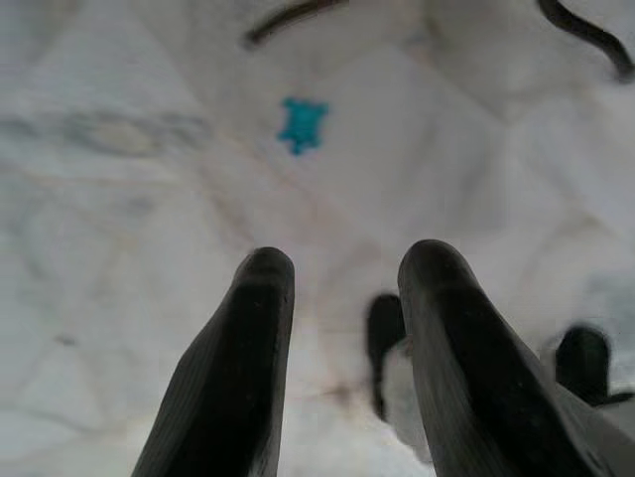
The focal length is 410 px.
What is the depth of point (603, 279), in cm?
61.6
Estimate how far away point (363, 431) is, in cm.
61.7
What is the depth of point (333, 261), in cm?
63.0
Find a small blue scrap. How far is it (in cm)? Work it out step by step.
Pixel: (303, 123)
Opposite edges: (296, 155), (306, 100)
Size in pixels = sqrt((306 - 296)^2 + (155 - 100)^2) = 56 px
Actual size: about 8.9 cm
Distance from the camera = focal length * actual size / size in pixels = 410 * 8.9 / 56 = 65.2 cm
